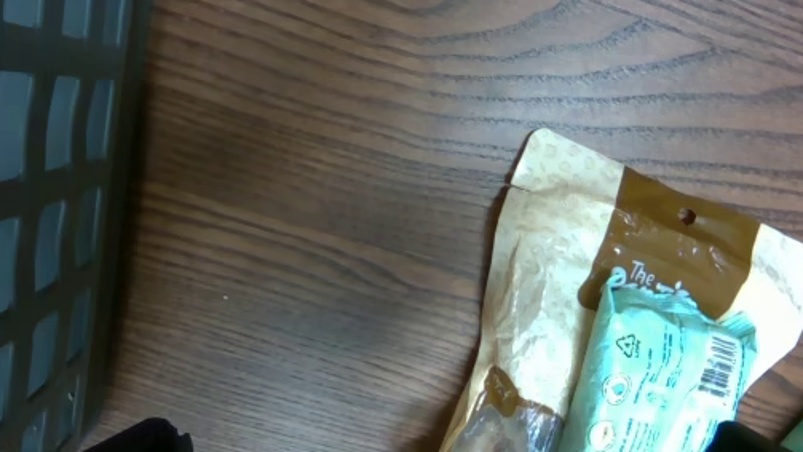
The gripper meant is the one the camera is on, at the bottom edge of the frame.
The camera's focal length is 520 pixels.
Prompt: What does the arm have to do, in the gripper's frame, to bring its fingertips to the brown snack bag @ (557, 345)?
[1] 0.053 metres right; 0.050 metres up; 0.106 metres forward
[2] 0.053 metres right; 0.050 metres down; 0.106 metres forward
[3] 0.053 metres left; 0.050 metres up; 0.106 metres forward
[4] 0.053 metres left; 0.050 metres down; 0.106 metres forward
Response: 2

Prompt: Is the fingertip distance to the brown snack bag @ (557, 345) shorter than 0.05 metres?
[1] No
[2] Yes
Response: 1

